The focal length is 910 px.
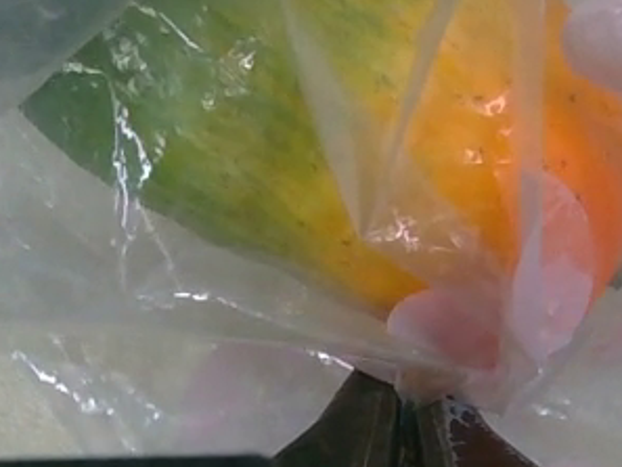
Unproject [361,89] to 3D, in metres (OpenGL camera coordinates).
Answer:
(0.008, 0.022, -0.134)

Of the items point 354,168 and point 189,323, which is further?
point 189,323

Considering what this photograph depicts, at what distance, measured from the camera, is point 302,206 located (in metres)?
0.139

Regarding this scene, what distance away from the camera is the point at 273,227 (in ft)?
0.463

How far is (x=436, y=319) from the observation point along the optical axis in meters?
0.136

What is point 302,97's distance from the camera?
0.452 ft

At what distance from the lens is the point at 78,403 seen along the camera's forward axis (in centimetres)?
18.5

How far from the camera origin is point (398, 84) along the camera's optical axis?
0.436ft

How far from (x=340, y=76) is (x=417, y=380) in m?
0.046

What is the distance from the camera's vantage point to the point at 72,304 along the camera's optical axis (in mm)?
175

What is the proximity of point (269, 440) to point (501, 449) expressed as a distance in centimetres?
8.3

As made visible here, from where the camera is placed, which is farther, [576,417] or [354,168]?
[576,417]

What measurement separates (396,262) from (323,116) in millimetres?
24

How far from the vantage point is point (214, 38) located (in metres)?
0.145

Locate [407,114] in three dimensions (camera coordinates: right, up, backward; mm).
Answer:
(14, 18, -132)

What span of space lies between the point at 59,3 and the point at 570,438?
0.120 meters

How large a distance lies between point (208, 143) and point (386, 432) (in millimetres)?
60

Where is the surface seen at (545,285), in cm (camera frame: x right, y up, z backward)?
(3.5, -0.8, -13.3)

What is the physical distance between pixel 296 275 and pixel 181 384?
4.3cm

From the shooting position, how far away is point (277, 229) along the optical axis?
0.141 metres

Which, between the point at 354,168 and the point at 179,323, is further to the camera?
the point at 179,323
